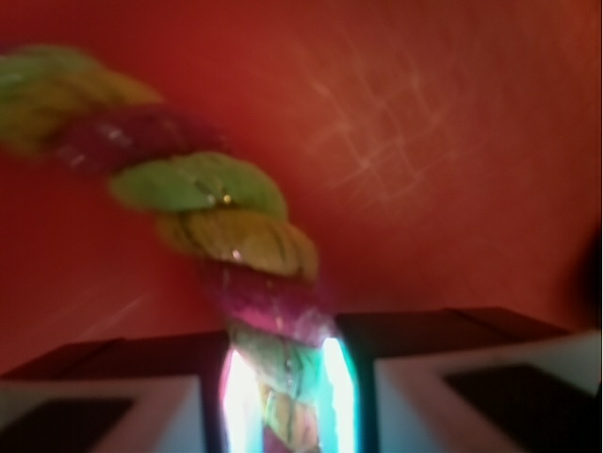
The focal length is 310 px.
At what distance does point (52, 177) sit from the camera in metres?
0.070

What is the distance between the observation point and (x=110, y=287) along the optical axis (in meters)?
0.081

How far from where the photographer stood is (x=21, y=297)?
81mm

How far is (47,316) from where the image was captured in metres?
0.083

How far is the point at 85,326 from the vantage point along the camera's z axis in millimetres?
84

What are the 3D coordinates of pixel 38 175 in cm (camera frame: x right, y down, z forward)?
(-5.9, -1.3, 7.0)

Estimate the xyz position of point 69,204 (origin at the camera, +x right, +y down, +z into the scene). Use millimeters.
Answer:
(-54, -7, 74)

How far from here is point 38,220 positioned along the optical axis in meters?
0.076

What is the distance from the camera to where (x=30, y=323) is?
0.273 feet

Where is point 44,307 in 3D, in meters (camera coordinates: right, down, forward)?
(-0.068, 0.021, 0.082)

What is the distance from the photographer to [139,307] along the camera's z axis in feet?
0.270

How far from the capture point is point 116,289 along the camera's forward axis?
0.266ft
